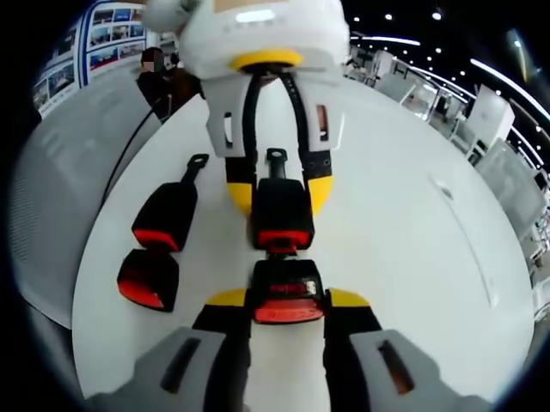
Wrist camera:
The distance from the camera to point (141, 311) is 10.5 cm.
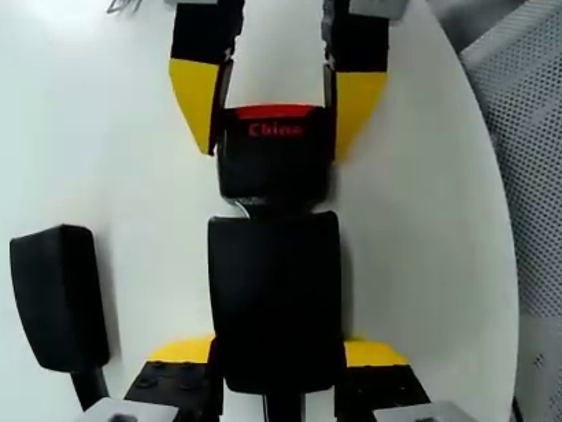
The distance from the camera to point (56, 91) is 16.2 cm.
